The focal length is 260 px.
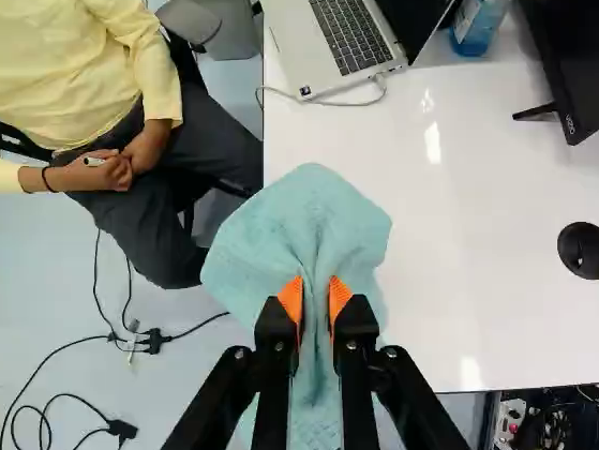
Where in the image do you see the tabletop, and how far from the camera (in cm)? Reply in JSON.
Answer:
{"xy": [463, 223], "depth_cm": 39.3}

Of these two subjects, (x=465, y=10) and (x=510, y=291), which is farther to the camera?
(x=465, y=10)

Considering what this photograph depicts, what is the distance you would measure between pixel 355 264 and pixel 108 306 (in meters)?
1.49

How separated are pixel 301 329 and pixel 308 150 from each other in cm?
37.6

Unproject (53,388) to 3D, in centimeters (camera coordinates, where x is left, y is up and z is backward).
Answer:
(115.6, -76.6, -117.6)

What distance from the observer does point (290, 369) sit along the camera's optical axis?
0.12 meters

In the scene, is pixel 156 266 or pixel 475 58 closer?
pixel 475 58

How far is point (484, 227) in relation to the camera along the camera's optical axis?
0.39 meters

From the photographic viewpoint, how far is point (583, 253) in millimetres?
354

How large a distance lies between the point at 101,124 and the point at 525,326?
0.97 meters

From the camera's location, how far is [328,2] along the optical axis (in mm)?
553

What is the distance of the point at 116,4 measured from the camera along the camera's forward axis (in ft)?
1.93

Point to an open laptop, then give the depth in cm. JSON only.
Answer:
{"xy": [341, 35], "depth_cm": 52.3}

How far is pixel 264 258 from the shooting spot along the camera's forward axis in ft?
0.65

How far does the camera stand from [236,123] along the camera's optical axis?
74.1 centimetres

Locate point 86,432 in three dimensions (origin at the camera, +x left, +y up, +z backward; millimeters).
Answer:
(955, -927, -1102)

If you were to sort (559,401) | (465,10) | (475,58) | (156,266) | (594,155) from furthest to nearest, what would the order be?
(559,401), (156,266), (475,58), (465,10), (594,155)

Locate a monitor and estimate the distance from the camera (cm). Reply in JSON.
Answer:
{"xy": [593, 40], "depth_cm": 32.8}

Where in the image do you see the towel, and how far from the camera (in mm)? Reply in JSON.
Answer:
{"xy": [310, 216], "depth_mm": 200}

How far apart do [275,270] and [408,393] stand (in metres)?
0.12

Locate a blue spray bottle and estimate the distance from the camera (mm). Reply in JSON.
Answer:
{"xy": [477, 19], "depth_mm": 430}

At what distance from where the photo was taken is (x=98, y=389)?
114.9 cm
